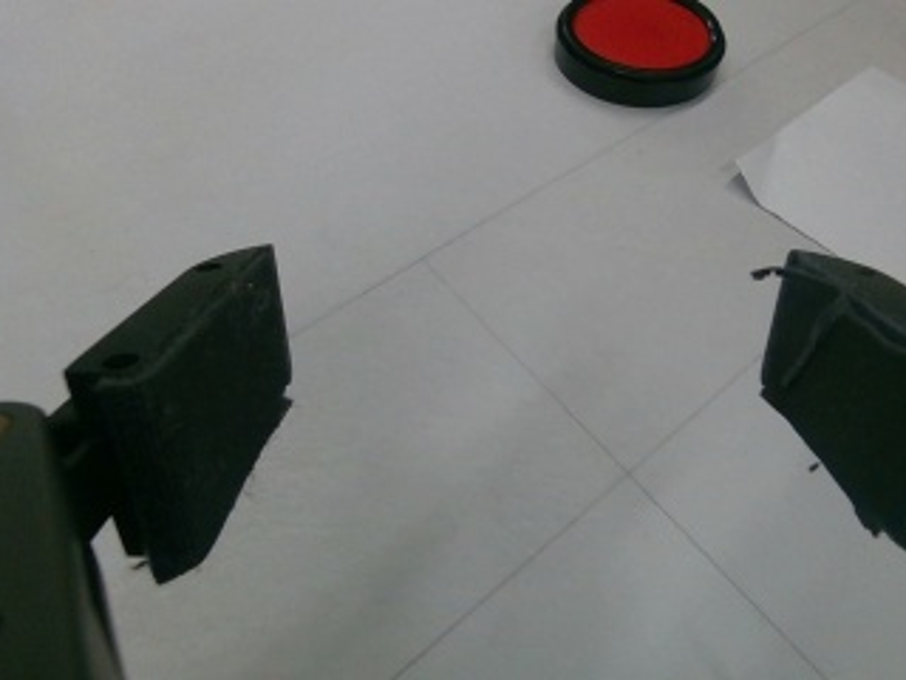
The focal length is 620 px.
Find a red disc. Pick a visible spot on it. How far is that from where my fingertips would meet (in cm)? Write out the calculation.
Where the fingertips would meet: at (514, 313), depth ≈ 10.8 cm
Red disc: at (646, 35), depth ≈ 24.8 cm
Ahead = object depth − fingertip depth = 24.8 − 10.8 = 14.0 cm
Right of the fingertips ≈ 6.0 cm
Down from the fingertips ≈ -11.9 cm
Distance = √(ahead² + right² + down²) = √(14.0² + 6.0² + (-11.9)²) = 19.3 cm
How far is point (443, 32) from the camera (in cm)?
26.5
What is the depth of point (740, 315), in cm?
19.0
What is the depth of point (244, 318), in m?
0.086
